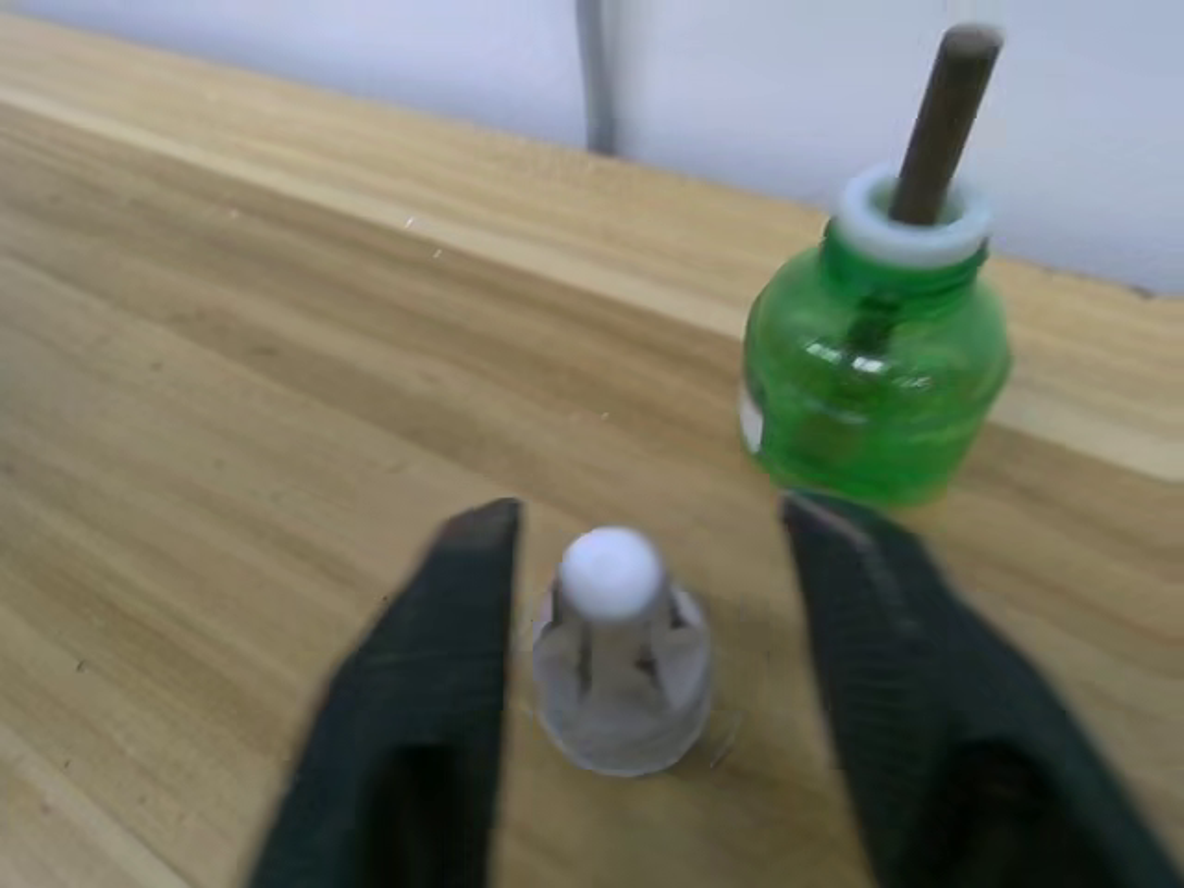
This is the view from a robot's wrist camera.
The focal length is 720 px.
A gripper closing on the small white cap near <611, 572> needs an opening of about 1.3 cm.
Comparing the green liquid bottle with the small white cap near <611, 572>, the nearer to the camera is the small white cap.
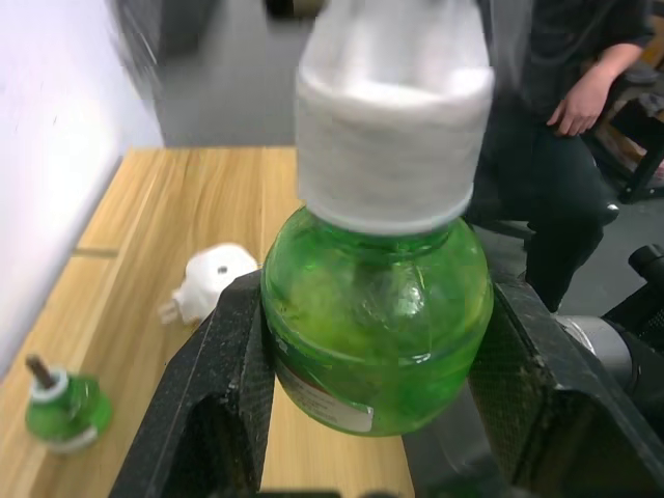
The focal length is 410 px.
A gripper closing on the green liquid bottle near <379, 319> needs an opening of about 3.8 cm.
